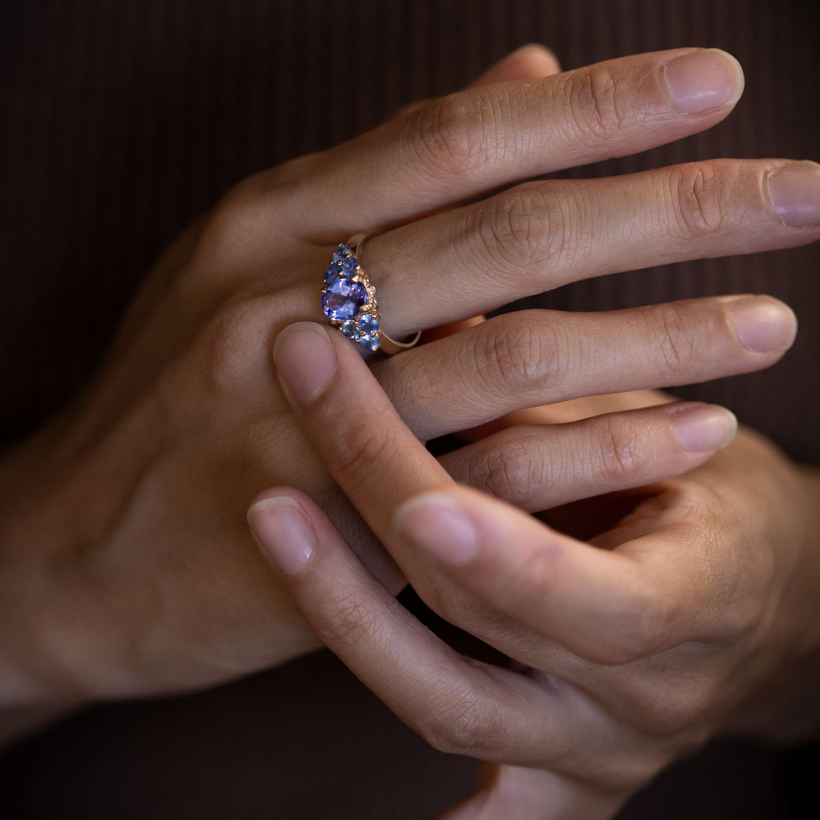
The ring at [356, 301] — depth?
A. 111mm
B. 46mm
C. 172mm
D. 71mm

C

